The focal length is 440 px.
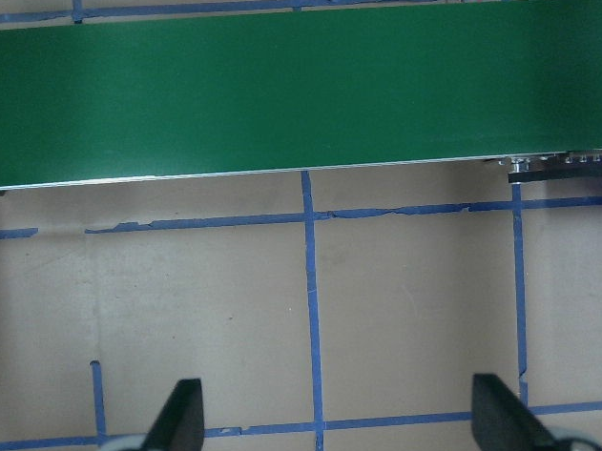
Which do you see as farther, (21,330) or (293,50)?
(21,330)

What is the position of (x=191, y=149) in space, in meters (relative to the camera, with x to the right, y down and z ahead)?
(-0.105, -0.073, 0.425)

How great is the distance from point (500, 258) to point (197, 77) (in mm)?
383

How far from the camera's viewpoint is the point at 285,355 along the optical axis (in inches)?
20.03

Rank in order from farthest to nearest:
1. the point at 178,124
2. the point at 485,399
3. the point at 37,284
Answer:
the point at 37,284 > the point at 178,124 > the point at 485,399

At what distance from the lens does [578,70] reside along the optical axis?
1.412ft

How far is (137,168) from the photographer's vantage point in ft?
1.393

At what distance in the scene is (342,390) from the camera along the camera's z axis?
512mm

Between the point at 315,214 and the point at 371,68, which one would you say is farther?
the point at 315,214

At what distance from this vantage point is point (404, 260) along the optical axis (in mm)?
507

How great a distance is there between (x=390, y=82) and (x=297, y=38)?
99mm

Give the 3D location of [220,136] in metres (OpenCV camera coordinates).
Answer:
(-0.077, -0.085, 0.426)

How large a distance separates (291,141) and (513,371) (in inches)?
14.58

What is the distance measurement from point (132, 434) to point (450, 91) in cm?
50.7

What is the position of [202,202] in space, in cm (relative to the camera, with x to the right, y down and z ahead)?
(-11.0, -2.6, 49.9)

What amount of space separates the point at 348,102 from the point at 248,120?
0.321 ft

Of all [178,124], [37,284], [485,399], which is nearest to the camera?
[485,399]

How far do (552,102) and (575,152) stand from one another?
5.4cm

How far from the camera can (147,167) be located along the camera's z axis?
16.72 inches

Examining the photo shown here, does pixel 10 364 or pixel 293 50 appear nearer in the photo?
pixel 293 50

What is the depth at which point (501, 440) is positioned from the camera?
0.123 metres

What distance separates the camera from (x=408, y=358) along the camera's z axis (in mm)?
512

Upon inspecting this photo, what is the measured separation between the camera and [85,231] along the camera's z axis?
1.633 ft
